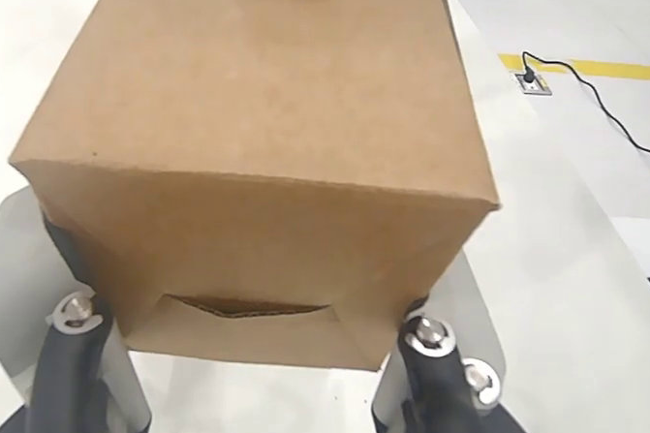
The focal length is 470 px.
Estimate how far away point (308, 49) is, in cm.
9.7
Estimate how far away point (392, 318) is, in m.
0.106
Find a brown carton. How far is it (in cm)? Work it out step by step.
Location: (256, 148)
Edge pixels: (20, 141), (489, 170)
Size in the image = sqrt((489 - 20)**2 + (170 - 141)**2) = 470 px
Actual size ~ 8.0 cm
Distance from the camera = focal length * actual size / size in the image = 470 * 8.0 / 470 = 8.0 cm
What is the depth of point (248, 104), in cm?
8.6
